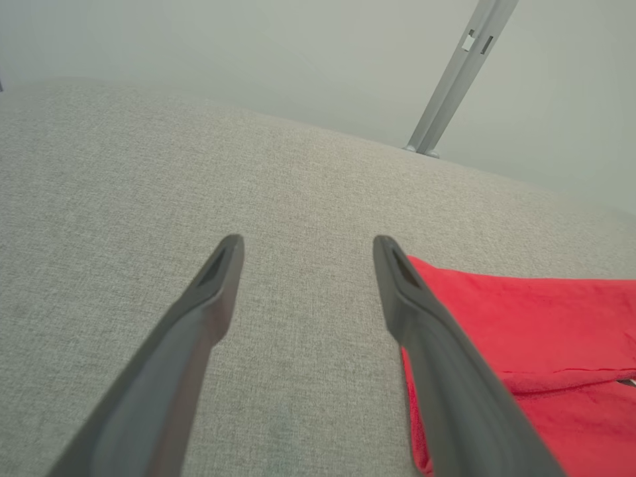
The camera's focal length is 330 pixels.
Work out which of point (550,28) and point (75,193) is closer to the camera.
point (75,193)
From the camera, how far is point (586,244) in millimetres?
about 386 mm
If I'm looking through this camera, how far away is point (461,382) in millimetres?
about 64 mm
